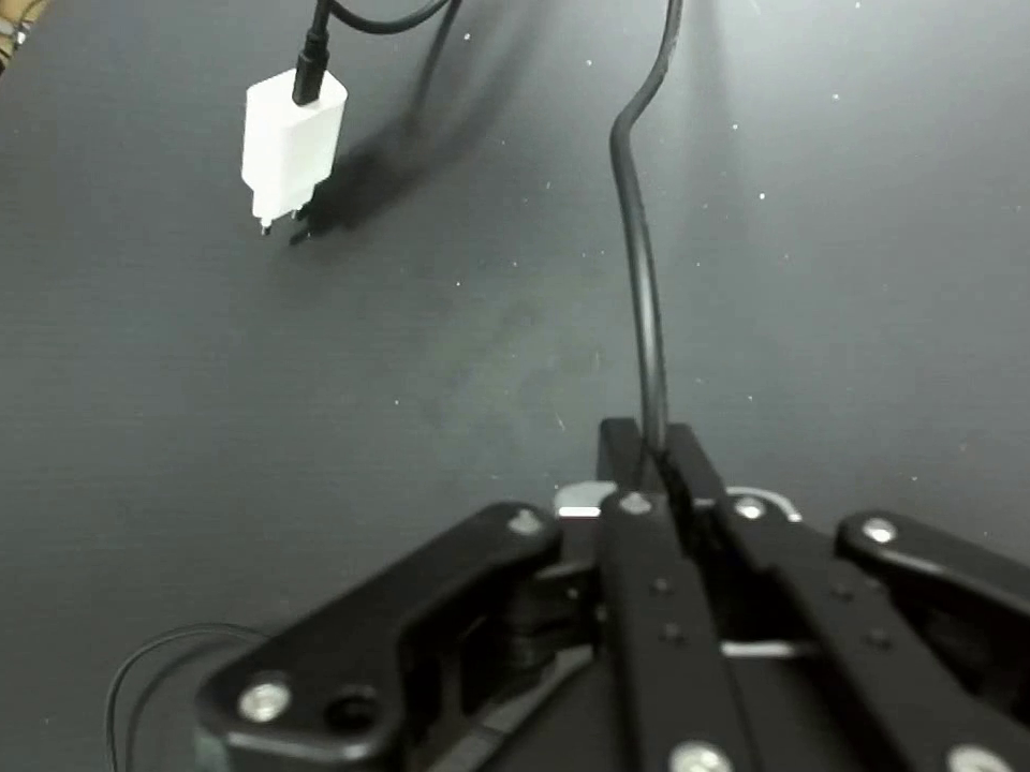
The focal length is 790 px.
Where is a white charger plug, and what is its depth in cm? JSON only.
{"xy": [291, 130], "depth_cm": 33.7}
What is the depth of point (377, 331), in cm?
38.3
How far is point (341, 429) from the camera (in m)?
0.394
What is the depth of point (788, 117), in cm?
31.6
